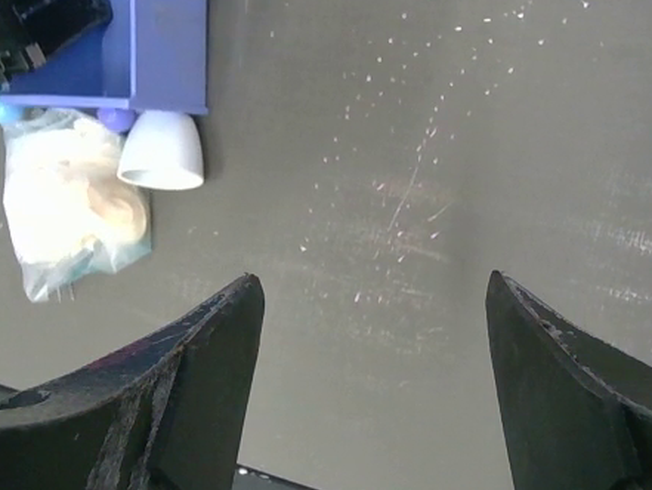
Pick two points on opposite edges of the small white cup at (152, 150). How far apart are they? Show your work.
Actual size ≈ 4.2 cm
Edges: (123, 150), (201, 150)
Size in pixels = 201 - 123 = 78 px
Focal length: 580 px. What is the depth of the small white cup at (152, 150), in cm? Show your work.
Depth = focal length · actual size / size in pixels = 580 · 4.2 / 78 = 31.2 cm
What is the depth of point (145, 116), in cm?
32.0
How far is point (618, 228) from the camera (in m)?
0.296
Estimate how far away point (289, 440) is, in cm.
33.3
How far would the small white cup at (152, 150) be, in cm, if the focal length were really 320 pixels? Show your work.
Depth = focal length · actual size / size in pixels = 320 · 4.2 / 78 = 17.2 cm
